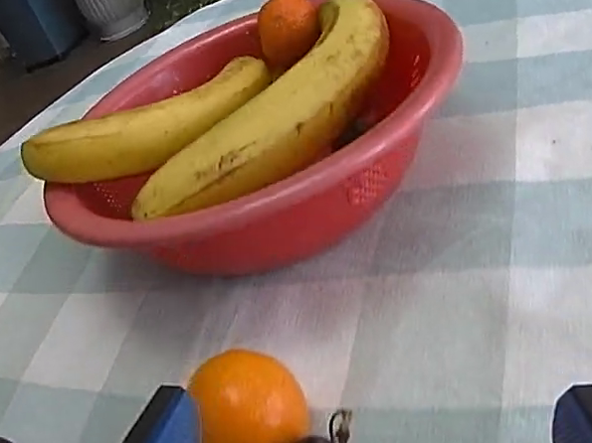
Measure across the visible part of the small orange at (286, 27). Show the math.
Real size ≈ 3.7 cm
Edges: (261, 53), (313, 1)
Apparent size = √((313 − 261)² + (53 − 1)²) = 74 px
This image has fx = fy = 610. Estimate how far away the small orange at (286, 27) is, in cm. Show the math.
Depth = focal length × real size ÷ apparent size = 610 × 3.7 ÷ 74 = 30.5 cm
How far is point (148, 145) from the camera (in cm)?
23.5
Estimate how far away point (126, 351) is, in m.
0.240
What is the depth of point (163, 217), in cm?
21.4
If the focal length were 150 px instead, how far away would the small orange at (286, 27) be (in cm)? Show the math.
Depth = focal length × real size ÷ apparent size = 150 × 3.7 ÷ 74 = 7.5 cm
